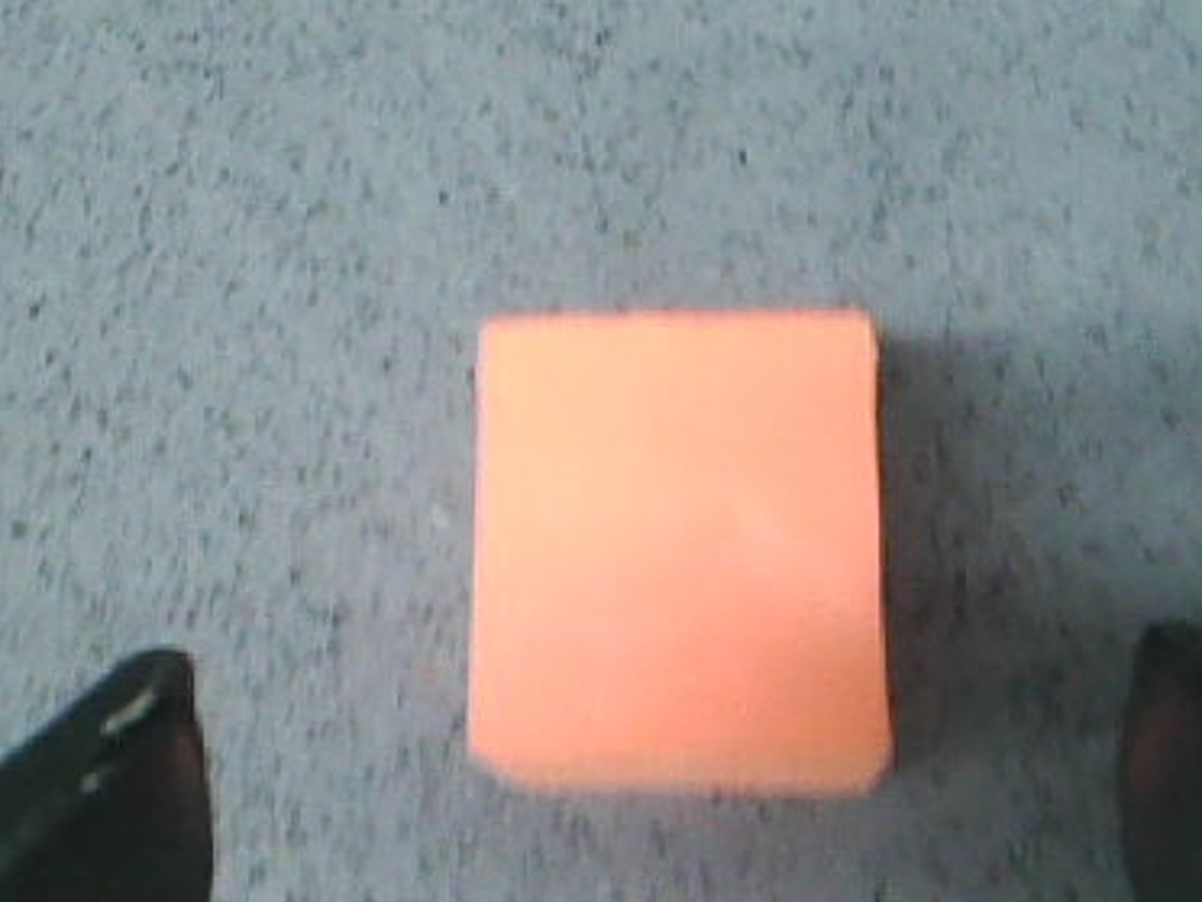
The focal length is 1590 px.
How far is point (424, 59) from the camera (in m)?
0.330
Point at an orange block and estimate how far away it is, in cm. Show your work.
Pixel: (680, 551)
Edge pixels: (476, 552), (880, 552)
Size in pixels = 880 - 476 = 404 px
Real size ~ 5.8 cm
Distance = focal length * real size / size in pixels = 1590 * 5.8 / 404 = 22.8 cm
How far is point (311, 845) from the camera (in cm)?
27.3
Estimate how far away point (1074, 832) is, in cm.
26.9
